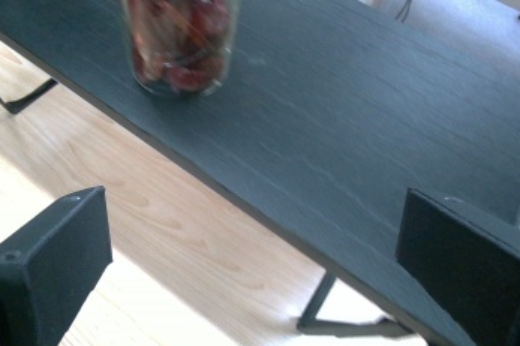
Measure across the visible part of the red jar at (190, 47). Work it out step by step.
Physical size ≈ 5.5 cm
Endpoints: (131, 47), (231, 47)
Size in the image = 231 - 131 = 100 px
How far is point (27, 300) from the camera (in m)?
0.060
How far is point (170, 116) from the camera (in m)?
0.194
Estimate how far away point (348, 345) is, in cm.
35.4
